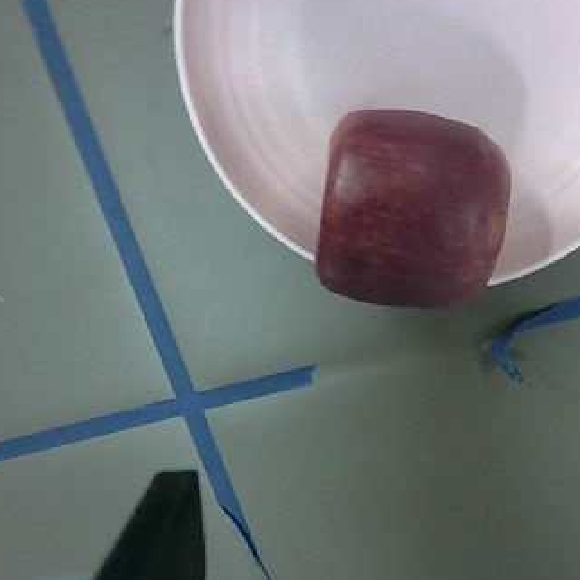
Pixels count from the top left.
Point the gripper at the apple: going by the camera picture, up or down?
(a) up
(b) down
(a) up
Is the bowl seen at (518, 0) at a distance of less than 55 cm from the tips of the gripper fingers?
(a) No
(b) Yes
(b) Yes
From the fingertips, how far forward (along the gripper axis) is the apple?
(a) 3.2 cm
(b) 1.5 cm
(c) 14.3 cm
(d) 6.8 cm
(c) 14.3 cm
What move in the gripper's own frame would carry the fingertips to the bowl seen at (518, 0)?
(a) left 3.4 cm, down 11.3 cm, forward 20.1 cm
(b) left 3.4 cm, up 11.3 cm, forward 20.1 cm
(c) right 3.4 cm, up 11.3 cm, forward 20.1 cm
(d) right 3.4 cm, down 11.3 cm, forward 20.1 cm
(c) right 3.4 cm, up 11.3 cm, forward 20.1 cm
